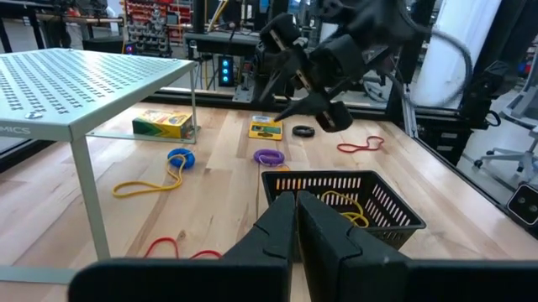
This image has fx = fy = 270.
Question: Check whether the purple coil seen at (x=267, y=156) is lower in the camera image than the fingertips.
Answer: no

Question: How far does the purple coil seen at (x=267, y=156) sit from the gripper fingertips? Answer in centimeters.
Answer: 39.2

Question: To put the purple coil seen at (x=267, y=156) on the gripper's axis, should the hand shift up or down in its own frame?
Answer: down

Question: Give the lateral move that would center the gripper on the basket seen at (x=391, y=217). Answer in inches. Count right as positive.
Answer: 5.1

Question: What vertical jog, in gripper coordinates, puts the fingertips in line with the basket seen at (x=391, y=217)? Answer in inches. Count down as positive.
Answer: 4.9

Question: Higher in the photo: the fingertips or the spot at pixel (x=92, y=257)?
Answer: the fingertips

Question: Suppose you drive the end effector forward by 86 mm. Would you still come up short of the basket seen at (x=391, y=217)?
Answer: yes

